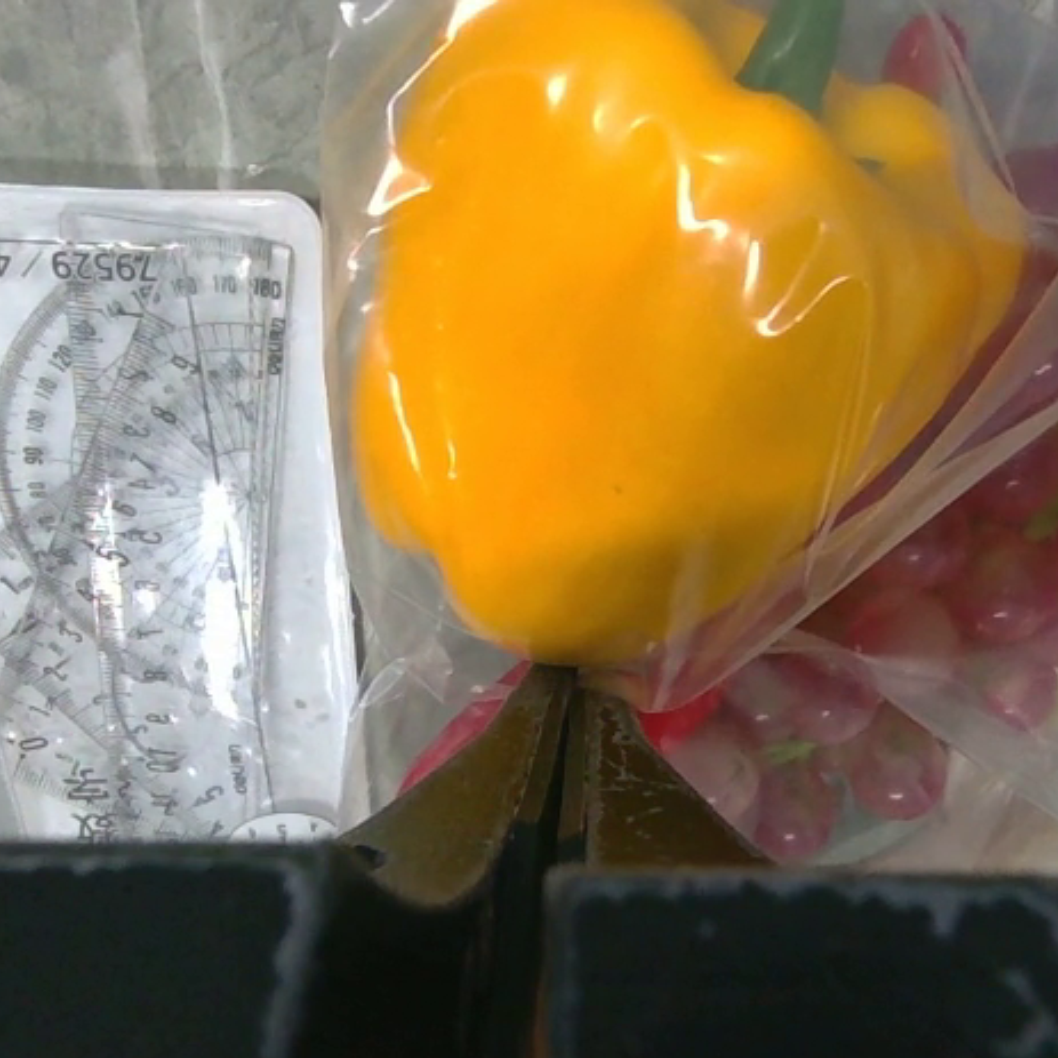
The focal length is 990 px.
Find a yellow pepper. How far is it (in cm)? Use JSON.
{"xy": [698, 279], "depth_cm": 10.3}
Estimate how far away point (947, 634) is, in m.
0.172
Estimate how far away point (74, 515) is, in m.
0.178
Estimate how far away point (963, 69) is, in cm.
15.2
